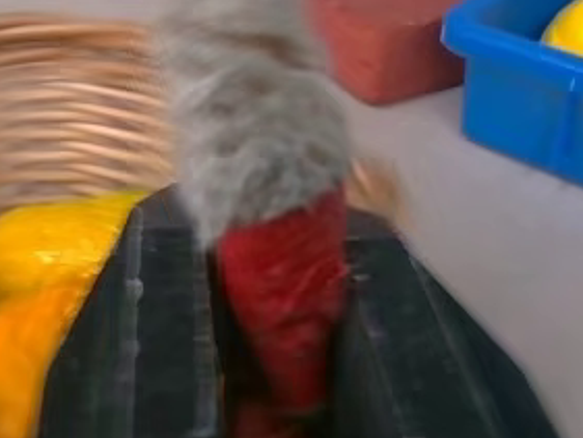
the handle seen at (281, 283) depth estimate	70 mm
the surface at (216, 368) range from camera	62 mm
point-to-point distance the surface at (482, 358)–the handle seen at (281, 283)	17 mm
distance camera to the surface at (274, 322)	72 mm
the surface at (185, 125)/the surface at (469, 165) closer to camera	the surface at (185, 125)
